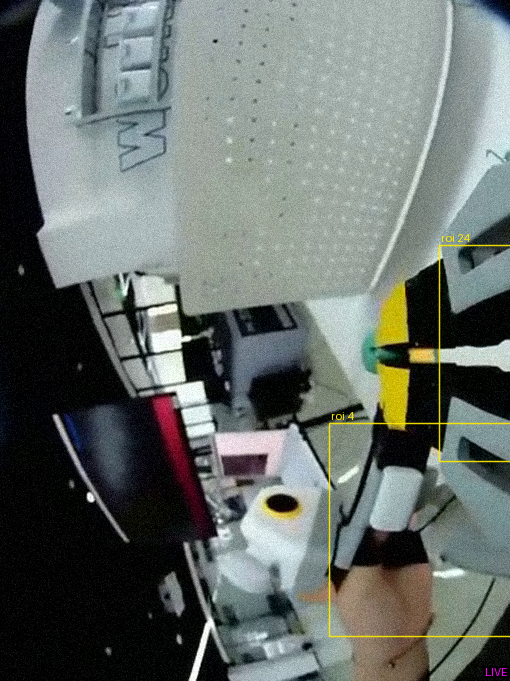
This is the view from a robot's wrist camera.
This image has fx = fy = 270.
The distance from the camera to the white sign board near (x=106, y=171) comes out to 194 cm.
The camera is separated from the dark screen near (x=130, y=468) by 61 cm.
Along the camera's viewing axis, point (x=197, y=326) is 398 cm out.
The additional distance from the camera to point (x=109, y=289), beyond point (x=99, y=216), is 139 cm.
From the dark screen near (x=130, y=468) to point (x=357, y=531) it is 69 cm.
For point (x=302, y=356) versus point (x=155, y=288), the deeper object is point (x=155, y=288).
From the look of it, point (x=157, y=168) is 212 cm from the camera.
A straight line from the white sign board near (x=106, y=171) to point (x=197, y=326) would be 258 cm long.
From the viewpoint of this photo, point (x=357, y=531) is 10 cm away.
